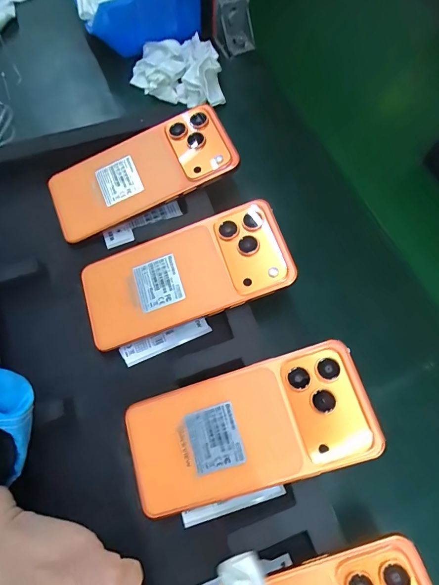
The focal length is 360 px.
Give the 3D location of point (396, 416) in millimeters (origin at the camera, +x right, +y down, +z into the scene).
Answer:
(139, 97, 284)

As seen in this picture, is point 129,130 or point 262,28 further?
point 262,28

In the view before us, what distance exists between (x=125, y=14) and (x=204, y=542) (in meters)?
0.443

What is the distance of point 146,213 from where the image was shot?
316 mm

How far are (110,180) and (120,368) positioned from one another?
16.3 centimetres

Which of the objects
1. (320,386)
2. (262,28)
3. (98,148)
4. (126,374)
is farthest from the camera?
(262,28)

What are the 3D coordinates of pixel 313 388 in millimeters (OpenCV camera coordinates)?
(62, 64, 241)

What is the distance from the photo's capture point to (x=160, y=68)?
368 mm

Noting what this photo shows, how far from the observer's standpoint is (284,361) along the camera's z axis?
9.87 inches

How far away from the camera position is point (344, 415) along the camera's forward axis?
0.232m

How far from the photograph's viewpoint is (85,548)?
0.191 m

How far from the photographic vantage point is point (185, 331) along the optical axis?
11.60 inches

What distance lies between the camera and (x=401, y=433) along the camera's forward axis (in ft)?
0.925

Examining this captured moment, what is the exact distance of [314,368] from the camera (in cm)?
24.3

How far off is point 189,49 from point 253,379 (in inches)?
14.04

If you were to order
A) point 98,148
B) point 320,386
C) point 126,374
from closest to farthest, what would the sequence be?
point 320,386, point 126,374, point 98,148

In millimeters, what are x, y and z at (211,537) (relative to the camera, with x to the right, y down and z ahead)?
(-6, 167, 248)

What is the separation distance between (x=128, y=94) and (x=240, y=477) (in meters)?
0.392

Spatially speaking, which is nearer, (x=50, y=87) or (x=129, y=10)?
(x=129, y=10)

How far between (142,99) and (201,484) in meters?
0.371

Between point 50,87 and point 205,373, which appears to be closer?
point 205,373

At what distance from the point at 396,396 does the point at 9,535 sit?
0.892ft

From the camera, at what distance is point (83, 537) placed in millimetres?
195
